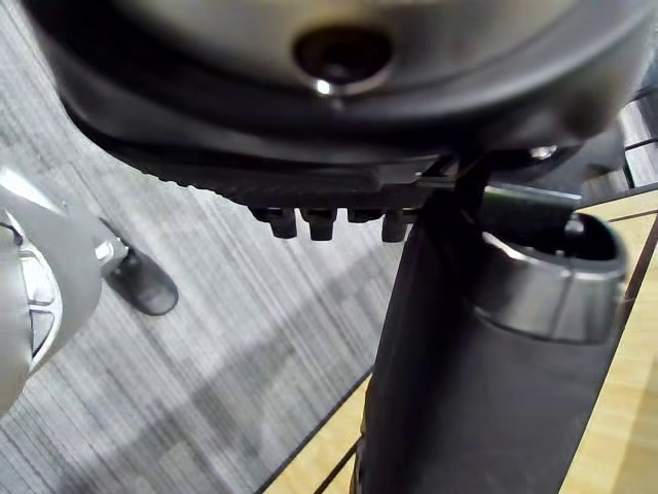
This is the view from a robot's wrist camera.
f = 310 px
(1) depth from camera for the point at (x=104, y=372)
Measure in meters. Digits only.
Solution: 0.499
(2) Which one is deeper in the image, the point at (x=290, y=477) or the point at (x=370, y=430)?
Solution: point at (x=290, y=477)
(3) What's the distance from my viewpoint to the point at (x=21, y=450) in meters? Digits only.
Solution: 0.446
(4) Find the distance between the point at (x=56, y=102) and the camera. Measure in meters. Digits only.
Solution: 0.483
